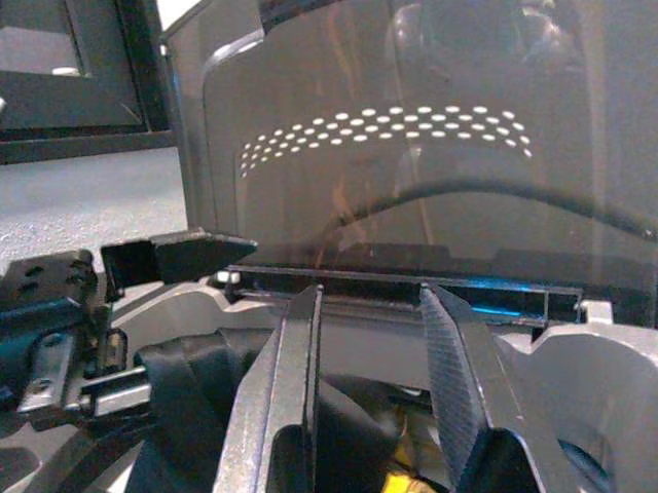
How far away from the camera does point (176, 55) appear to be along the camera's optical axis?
419mm

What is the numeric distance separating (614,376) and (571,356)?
24 mm

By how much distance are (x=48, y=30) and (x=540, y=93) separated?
1.869 ft

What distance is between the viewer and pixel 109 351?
17.4 centimetres

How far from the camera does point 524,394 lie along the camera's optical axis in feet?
0.232

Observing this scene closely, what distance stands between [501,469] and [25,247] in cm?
55.8

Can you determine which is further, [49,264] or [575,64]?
[575,64]

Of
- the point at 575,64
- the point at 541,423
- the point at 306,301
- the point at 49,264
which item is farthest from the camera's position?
the point at 575,64

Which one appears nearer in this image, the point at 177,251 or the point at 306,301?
the point at 306,301

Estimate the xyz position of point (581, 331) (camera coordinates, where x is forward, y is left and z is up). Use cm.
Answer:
(25.7, -15.5, -5.5)

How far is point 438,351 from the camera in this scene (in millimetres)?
94

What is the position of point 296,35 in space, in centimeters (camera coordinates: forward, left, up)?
(34.4, 2.9, 17.2)

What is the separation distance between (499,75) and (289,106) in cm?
17.6

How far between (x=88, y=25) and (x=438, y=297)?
2.116 feet

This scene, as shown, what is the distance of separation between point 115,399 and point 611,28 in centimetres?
31.5

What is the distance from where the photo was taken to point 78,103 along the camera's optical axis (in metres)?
0.529

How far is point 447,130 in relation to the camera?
1.011ft

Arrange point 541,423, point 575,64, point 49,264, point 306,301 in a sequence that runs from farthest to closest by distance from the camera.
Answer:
point 575,64 > point 49,264 > point 306,301 > point 541,423

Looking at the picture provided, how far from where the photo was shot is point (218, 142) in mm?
420

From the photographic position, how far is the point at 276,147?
15.40 inches

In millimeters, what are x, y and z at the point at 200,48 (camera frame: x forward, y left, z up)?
(402, 127, 189)

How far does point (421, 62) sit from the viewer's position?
30.3cm

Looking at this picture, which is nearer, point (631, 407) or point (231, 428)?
point (231, 428)
